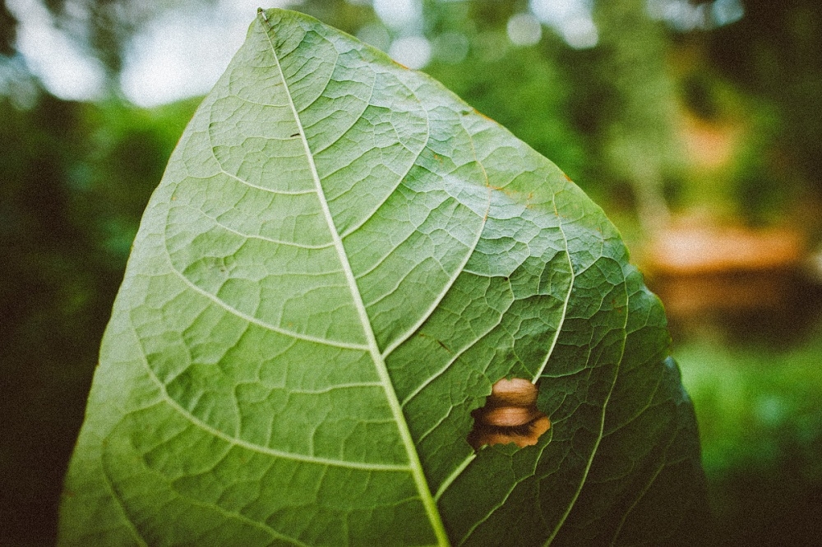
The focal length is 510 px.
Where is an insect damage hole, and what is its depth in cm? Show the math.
Position in the image: (509, 415)
Opposite edges: (468, 443), (538, 392)
Span in pixels = √((538 - 468)² + (443 - 392)²) = 87 px
True span ≈ 1.3 cm
Distance = focal length × true span / span in pixels = 510 × 1.3 / 87 = 7.6 cm
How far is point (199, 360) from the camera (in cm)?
7.6
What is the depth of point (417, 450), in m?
0.077
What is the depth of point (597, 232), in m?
0.080
